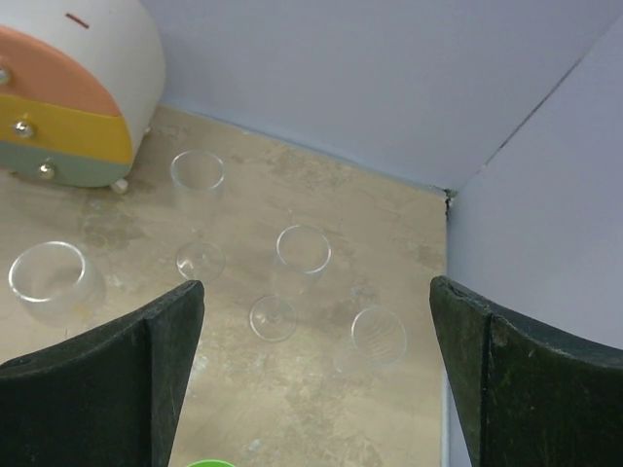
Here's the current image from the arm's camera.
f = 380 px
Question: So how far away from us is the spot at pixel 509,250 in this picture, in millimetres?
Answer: About 563mm

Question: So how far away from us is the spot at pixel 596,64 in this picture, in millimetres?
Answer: About 505mm

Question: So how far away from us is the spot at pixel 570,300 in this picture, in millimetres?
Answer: About 425mm

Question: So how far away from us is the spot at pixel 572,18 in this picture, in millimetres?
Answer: About 501mm

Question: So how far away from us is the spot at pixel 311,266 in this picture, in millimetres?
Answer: About 399mm

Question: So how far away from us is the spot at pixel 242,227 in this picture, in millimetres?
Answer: About 611mm

